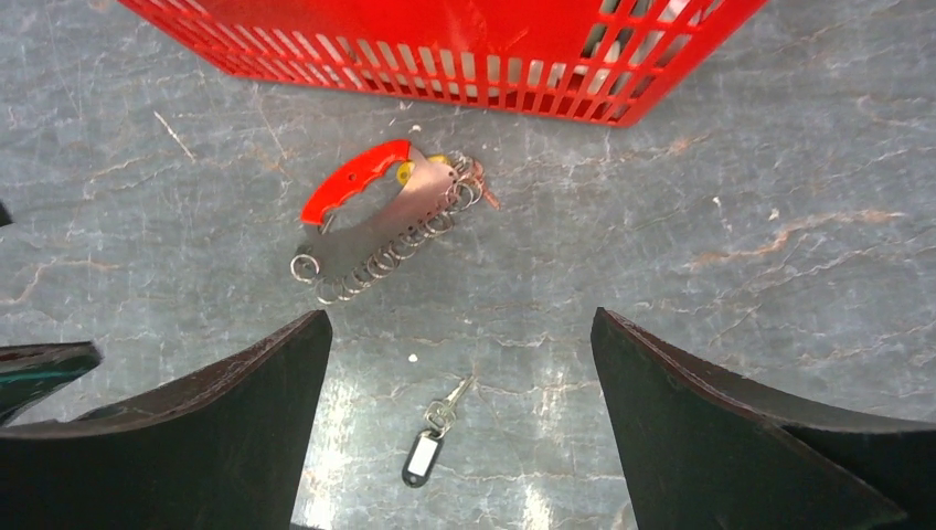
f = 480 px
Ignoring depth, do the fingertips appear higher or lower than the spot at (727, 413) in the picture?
The fingertips are higher in the picture.
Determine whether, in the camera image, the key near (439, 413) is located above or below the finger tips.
The key near (439, 413) appears below the finger tips in the camera image.
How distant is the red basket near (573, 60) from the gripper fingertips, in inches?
My estimate: 8.9 inches.
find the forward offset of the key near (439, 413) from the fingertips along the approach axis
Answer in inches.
Looks like 2.9 inches.
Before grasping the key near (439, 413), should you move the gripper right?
Nope
